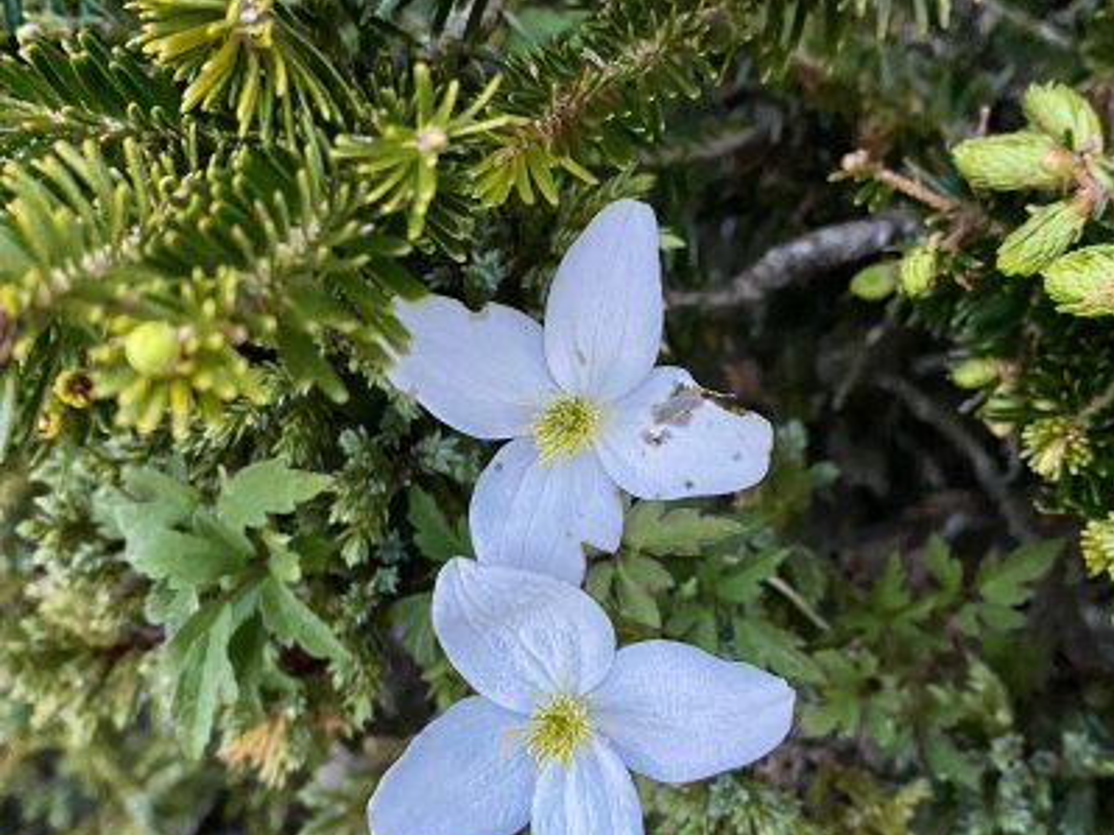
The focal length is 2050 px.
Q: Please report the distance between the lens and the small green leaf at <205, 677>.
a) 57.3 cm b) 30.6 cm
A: b)
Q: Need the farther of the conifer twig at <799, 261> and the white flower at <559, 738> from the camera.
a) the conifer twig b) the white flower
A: a)
